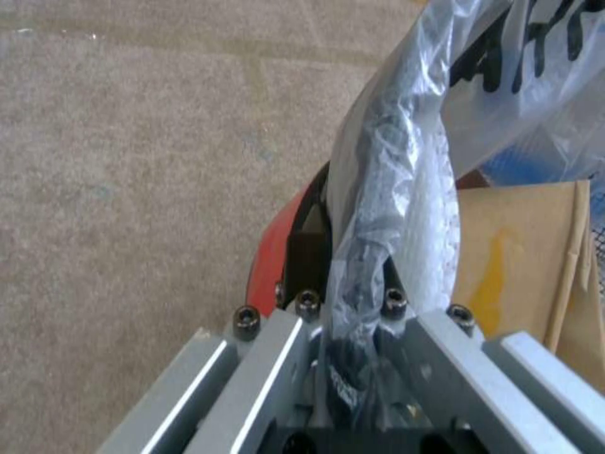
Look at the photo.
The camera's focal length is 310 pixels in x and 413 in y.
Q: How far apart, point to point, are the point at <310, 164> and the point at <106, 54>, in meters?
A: 0.376 m
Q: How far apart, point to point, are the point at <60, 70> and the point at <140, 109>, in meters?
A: 0.125 m
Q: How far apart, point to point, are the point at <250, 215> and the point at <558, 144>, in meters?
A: 0.386 m
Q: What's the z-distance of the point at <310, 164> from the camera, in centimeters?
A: 56.1 cm
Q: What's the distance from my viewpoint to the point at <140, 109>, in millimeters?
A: 493 mm
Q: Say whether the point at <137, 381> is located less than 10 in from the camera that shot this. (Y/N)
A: N
